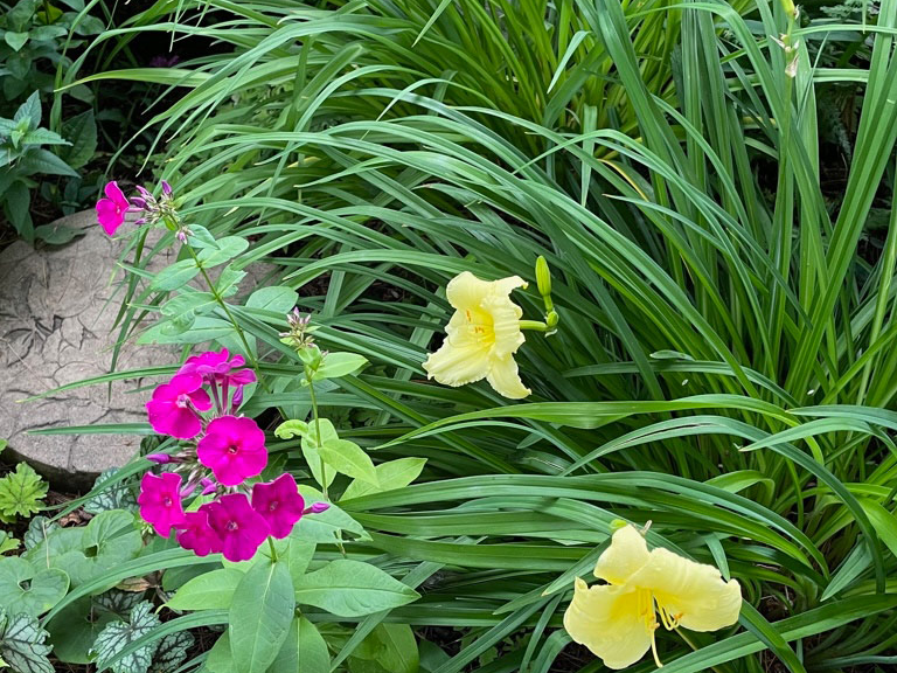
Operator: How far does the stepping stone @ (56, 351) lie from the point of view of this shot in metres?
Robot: 1.43
